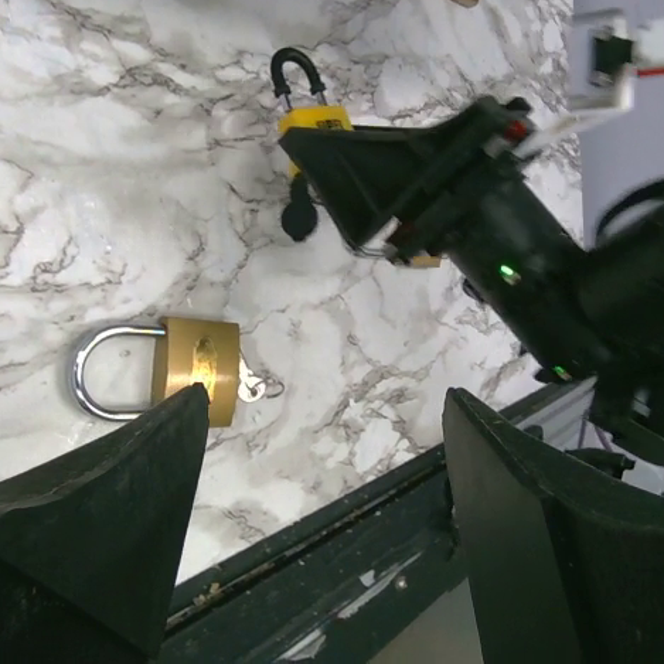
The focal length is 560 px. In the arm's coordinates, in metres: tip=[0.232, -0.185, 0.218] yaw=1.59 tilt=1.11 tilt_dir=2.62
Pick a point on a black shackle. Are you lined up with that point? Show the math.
Black shackle: at (283, 55)
Spot straight below the gripper: (55, 367)
Offset right in the image: about 0.120 m
Offset up in the image: about 0.192 m
Image right, in the arm's axes = (cos(yaw), sin(yaw)) = (cos(1.59), sin(1.59)) = (-0.019, 1.000)
Image up, in the arm's axes = (-sin(yaw), cos(yaw)) = (-1.000, -0.019)
Move = offset right * image right + offset up * image up = 0.120 * (-0.019, 1.000) + 0.192 * (-1.000, -0.019) = (-0.194, 0.116) m
Goal = tip + move = (0.232, -0.185) + (-0.194, 0.116) = (0.038, -0.069) m
Distance to move = sqrt((-0.194)^2 + 0.116^2) = 0.226 m
Lined up (within 0.02 m)? 0.226 >= 0.02, so no
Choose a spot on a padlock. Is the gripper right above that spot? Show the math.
Padlock: at (198, 351)
Spot straight below the gripper: (55, 367)
Offset right in the image: about 0.075 m
Offset up in the image: about 0.007 m
Image right, in the arm's axes = (cos(yaw), sin(yaw)) = (cos(1.59), sin(1.59)) = (-0.019, 1.000)
Image up, in the arm's axes = (-sin(yaw), cos(yaw)) = (-1.000, -0.019)
Move = offset right * image right + offset up * image up = 0.075 * (-0.019, 1.000) + 0.007 * (-1.000, -0.019) = (-0.008, 0.075) m
Goal = tip + move = (0.232, -0.185) + (-0.008, 0.075) = (0.224, -0.110) m
Distance to move = sqrt((-0.008)^2 + 0.075^2) = 0.075 m
Lined up (within 0.02 m)? 0.075 >= 0.02, so no
